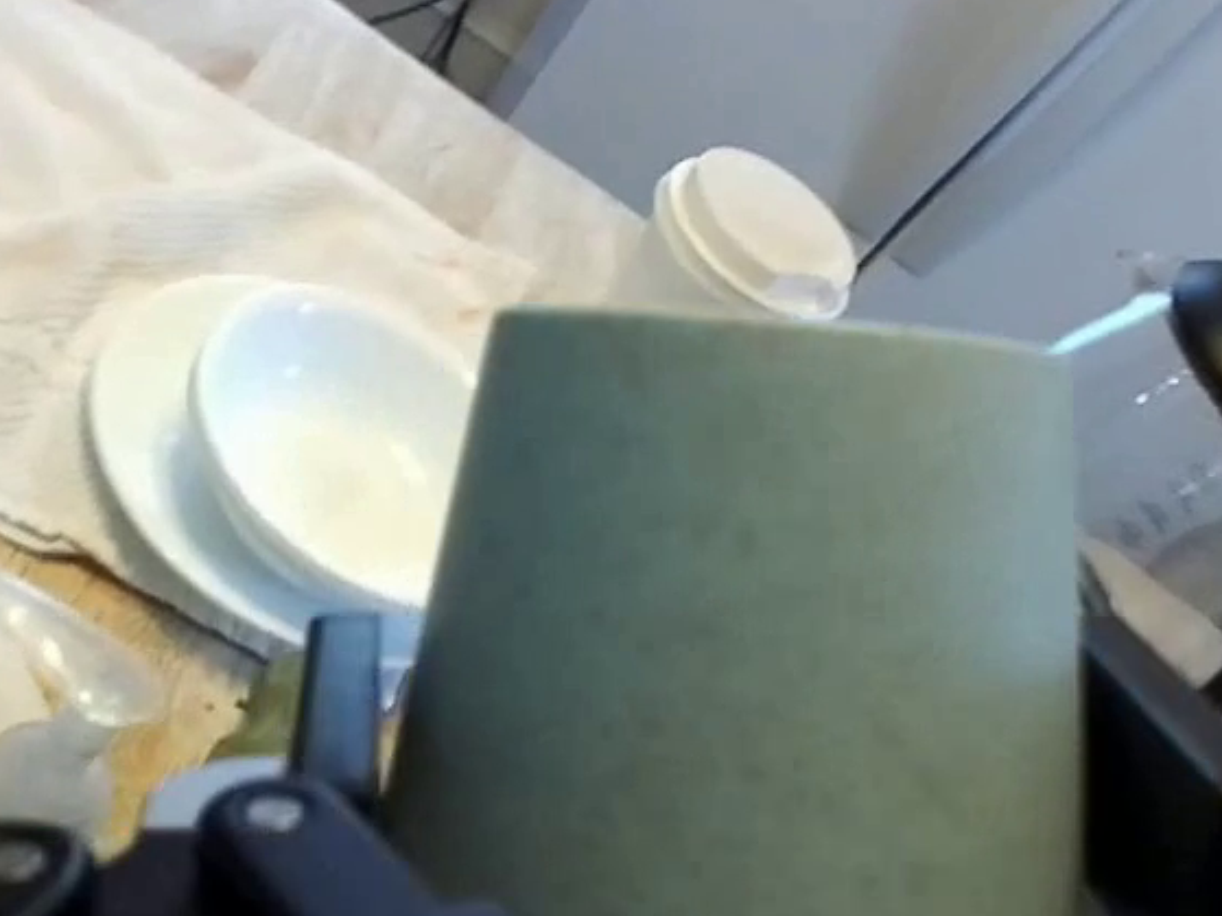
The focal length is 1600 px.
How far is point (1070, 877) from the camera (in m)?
0.138
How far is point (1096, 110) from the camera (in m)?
1.537
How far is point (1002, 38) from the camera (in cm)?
152.9
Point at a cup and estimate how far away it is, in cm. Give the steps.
Position in the image: (733, 770)
Endpoints: (416, 676), (1078, 676)
Apparent size = 1078 − 416 = 662 px
True size ≈ 5.7 cm
Depth = focal length × true size / apparent size = 1600 × 5.7 / 662 = 13.8 cm
